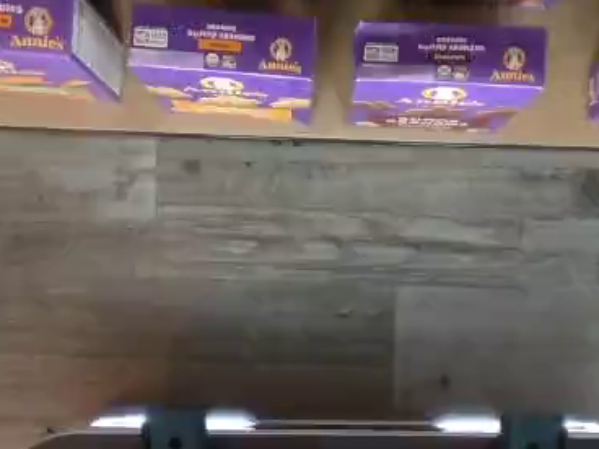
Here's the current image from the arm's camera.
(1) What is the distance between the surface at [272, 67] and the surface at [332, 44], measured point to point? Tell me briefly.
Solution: Estimated: 21.6 cm.
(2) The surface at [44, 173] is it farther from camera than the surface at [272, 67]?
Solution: Yes
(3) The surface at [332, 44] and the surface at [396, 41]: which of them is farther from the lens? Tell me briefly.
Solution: the surface at [332, 44]
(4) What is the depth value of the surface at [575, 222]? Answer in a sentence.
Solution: It's 99.8 cm away.
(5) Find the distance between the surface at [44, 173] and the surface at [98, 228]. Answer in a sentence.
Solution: I get 7.9 cm.
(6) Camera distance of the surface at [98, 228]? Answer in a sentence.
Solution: I'd estimate 100.5 cm.
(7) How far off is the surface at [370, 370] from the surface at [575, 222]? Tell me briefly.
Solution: About 25.4 cm apart.
